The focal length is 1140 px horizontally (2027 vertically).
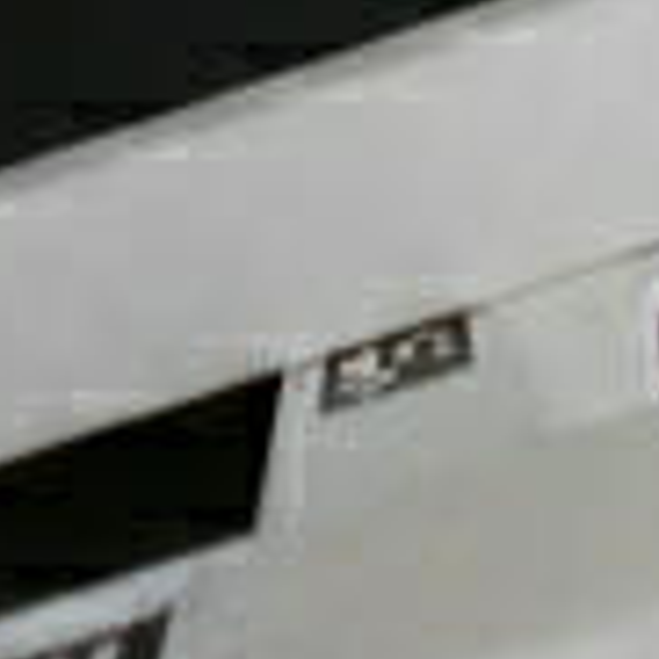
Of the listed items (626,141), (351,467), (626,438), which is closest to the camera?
(626,438)

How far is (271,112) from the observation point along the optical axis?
6.15 inches

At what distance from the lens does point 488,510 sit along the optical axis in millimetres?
107

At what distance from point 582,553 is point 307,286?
68 millimetres

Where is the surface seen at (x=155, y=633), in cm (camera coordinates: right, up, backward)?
(-1.6, -1.6, -10.9)

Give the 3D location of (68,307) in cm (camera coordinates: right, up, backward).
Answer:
(-3.6, 0.2, -16.0)

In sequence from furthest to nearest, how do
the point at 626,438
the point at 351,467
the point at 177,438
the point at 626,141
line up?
the point at 177,438 → the point at 626,141 → the point at 351,467 → the point at 626,438

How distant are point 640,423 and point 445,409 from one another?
2.9 centimetres

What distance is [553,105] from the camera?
6.04 inches

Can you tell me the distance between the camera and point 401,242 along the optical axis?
15.6 centimetres

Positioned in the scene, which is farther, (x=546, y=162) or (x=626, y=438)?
(x=546, y=162)

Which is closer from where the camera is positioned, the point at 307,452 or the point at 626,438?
the point at 626,438

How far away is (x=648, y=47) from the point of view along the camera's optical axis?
152 millimetres

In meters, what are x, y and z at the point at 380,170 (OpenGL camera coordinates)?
(0.007, 0.012, -0.156)

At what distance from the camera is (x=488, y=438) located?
0.126 metres

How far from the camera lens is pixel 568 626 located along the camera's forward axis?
0.088m

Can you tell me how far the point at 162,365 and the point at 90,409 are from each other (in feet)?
0.036

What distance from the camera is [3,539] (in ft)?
0.638

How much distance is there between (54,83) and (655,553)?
121mm

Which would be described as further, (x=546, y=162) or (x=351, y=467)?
(x=546, y=162)

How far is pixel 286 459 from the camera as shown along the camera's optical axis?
0.139 meters

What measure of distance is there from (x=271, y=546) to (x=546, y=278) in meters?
0.056
